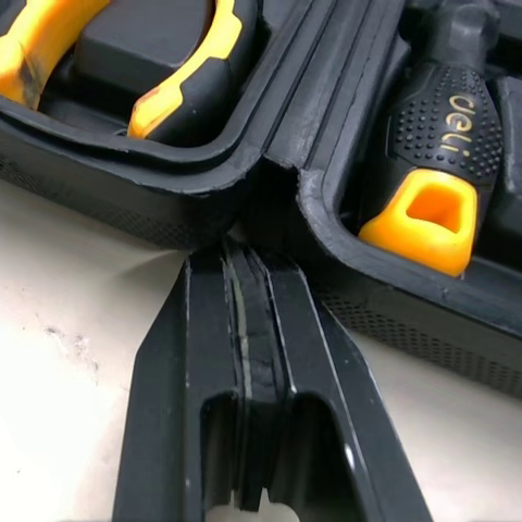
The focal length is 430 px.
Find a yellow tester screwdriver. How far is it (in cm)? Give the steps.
Location: (431, 178)
Edges: (390, 111), (501, 148)
Span in the image = √((501 - 390)² + (148 - 111)²) = 117 px
Physical span ≈ 2.4 cm
Depth = focal length × physical span / span in the image = 430 × 2.4 / 117 = 8.8 cm
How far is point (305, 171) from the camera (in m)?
0.075
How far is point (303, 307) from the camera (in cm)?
6.5
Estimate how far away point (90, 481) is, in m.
0.076
